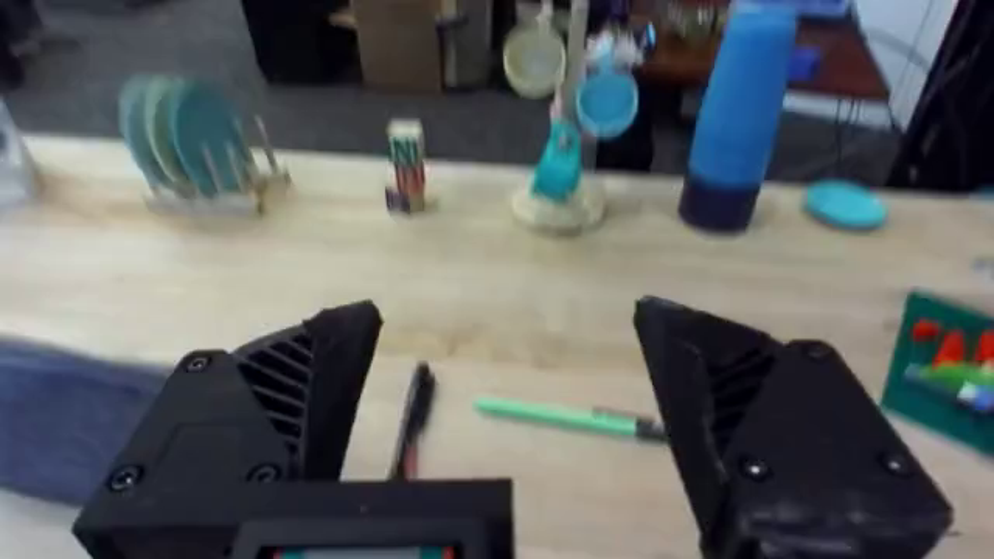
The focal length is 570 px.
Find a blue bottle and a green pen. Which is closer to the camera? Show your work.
Blue bottle: pixel (743, 115), depth ≈ 50.6 cm
Green pen: pixel (561, 415), depth ≈ 39.4 cm
Compare the depths: 39.4 < 50.6
Closer to the camera: green pen
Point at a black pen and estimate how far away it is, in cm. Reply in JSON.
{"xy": [413, 412], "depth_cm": 39.8}
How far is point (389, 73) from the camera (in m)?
3.205
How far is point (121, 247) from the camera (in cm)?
55.8
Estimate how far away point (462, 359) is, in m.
0.444
